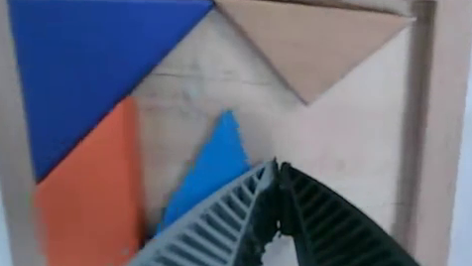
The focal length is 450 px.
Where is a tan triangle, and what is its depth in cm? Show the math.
Pixel: (308, 42)
Edges: (304, 101), (313, 5)
Size in the image = √((313 - 304)² + (101 - 5)²) = 96 px
Physical size ≈ 2.3 cm
Distance = focal length · physical size / size in the image = 450 · 2.3 / 96 = 10.8 cm
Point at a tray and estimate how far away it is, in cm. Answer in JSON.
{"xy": [452, 106], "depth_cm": 11.2}
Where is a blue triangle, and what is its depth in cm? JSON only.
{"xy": [85, 57], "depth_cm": 10.7}
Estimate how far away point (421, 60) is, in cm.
11.2
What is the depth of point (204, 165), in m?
0.12
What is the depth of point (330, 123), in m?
0.12
